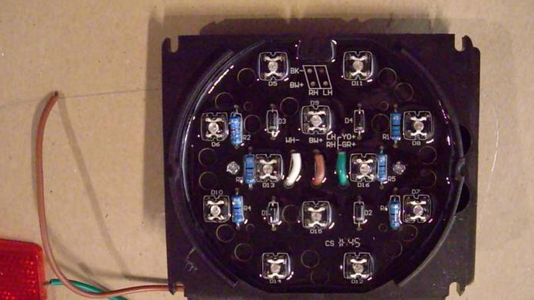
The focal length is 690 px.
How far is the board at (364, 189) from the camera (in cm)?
18.2
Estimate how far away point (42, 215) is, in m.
0.195
